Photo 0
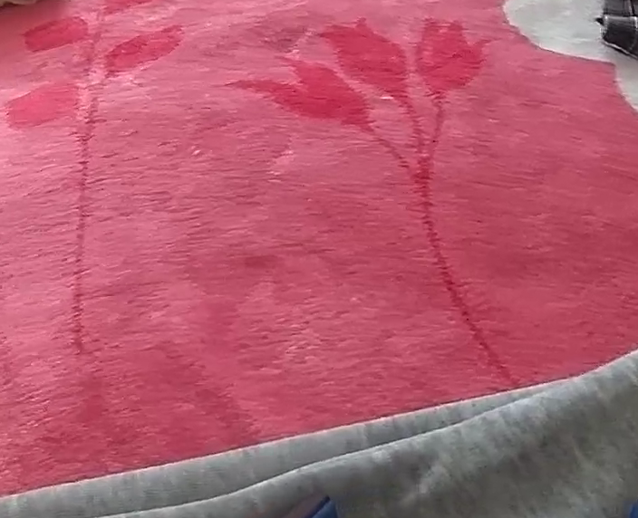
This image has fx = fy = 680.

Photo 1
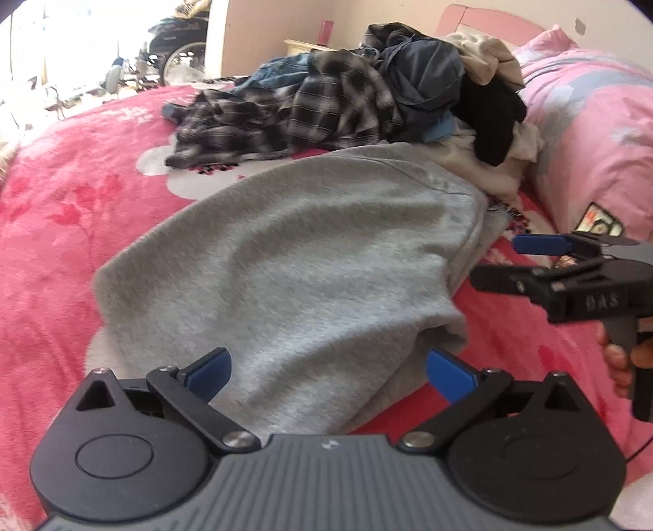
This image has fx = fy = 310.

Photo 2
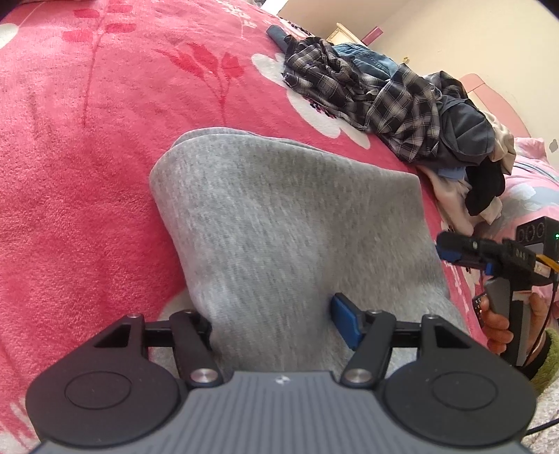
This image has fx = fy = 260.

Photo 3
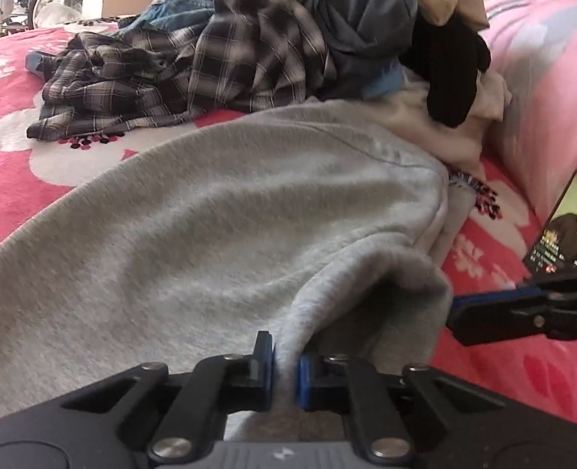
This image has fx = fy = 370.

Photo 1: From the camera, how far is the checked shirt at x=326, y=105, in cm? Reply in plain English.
It's roughly 46.7 cm from the lens.
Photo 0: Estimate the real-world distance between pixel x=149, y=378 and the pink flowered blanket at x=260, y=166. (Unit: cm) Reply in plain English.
My estimate is 10.8 cm.
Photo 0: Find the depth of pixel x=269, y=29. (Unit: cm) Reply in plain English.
About 37.1 cm.
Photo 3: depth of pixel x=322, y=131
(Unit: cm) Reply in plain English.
About 37.4 cm from the camera.
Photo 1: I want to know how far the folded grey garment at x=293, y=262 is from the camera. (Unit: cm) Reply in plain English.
Around 25.9 cm.
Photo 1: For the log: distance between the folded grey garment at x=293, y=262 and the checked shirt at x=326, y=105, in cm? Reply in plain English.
Somewhere around 35.3 cm.
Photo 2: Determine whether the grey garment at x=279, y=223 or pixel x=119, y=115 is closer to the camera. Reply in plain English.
Going with the grey garment at x=279, y=223.
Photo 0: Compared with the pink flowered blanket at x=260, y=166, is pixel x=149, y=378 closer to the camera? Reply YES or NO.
YES
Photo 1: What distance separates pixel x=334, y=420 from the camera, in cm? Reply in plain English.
It's roughly 15.8 cm from the lens.
